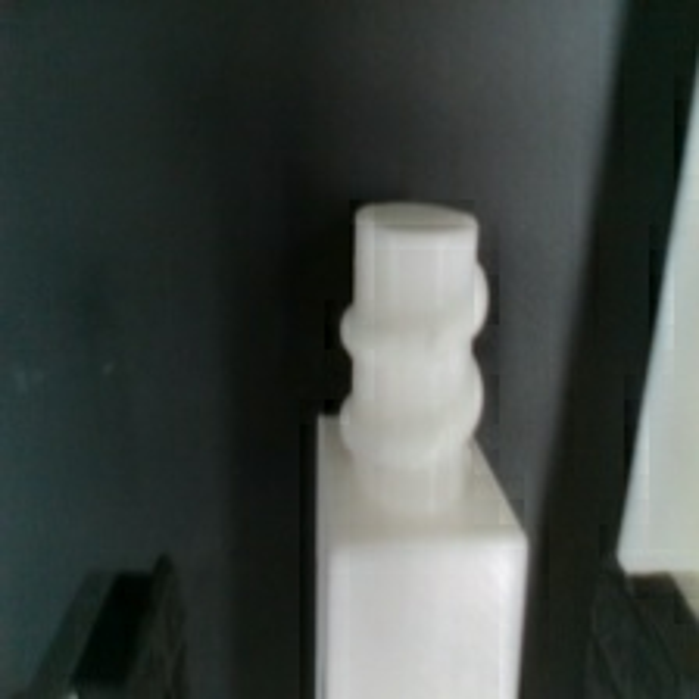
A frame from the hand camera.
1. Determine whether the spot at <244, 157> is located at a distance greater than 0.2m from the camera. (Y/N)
N
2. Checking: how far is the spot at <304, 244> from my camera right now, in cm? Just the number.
9.4
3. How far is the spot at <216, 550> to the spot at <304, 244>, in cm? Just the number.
4.0
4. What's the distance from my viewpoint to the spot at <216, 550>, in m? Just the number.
0.101
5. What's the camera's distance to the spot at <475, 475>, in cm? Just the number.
8.5
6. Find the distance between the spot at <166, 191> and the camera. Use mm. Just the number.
90
